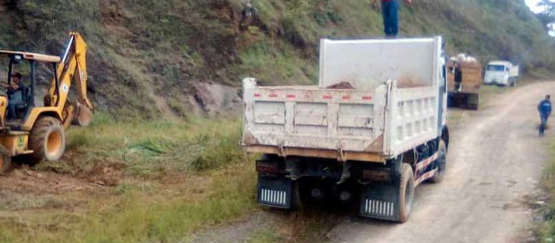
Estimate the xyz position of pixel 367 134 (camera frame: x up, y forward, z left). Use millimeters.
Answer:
(-157, 8705, -1108)

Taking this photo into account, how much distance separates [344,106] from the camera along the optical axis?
884 centimetres

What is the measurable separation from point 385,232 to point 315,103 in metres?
1.93

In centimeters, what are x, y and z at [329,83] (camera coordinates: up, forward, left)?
(63, 1180, -87)

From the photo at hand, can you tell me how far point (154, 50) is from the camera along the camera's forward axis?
65.7ft

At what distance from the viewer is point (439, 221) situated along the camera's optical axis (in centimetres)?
990

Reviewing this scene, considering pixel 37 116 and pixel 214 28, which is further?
pixel 214 28

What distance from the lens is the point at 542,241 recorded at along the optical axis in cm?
861

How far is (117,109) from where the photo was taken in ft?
57.3

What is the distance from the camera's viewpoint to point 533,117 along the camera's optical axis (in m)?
23.1

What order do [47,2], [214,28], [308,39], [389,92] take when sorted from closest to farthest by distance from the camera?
[389,92] < [47,2] < [214,28] < [308,39]

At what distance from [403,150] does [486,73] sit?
32929 mm

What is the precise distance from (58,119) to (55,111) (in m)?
0.20

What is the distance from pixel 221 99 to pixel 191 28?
8.96 ft

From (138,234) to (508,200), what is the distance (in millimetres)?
5997

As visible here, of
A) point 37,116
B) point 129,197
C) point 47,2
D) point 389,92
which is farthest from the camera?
point 47,2

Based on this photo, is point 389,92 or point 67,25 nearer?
point 389,92

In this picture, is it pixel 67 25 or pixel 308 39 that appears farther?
pixel 308 39

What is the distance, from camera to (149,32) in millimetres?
20452

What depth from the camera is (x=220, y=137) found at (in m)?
14.7

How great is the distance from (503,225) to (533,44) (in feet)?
170

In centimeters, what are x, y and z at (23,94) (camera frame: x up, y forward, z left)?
(49, 1235, 453)

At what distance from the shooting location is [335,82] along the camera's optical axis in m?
11.7
